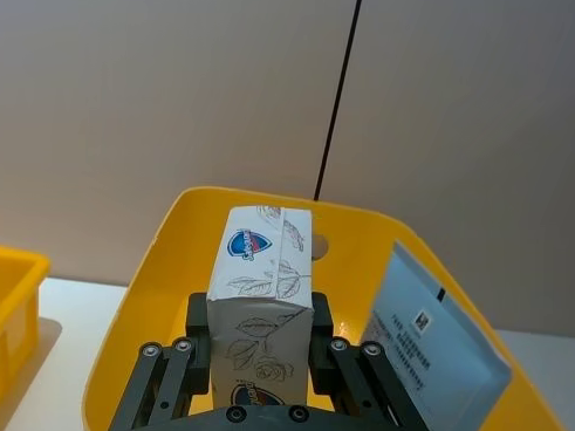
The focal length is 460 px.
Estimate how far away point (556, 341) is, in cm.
49.0
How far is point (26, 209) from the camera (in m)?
0.437
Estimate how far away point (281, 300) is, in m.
0.150
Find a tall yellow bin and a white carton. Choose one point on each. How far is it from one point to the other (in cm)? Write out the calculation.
Tall yellow bin: at (144, 295), depth ~ 28.3 cm
White carton: at (260, 280), depth ~ 15.6 cm
Offset across the image ~ 6.8 cm
Depth offset = 28.3 - 15.6 = 12.7 cm
Total distance = sqrt(offset across the image**2 + depth offset**2) = sqrt(6.8**2 + 12.7**2) = 14.4 cm
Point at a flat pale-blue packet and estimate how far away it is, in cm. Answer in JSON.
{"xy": [433, 342], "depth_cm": 15.9}
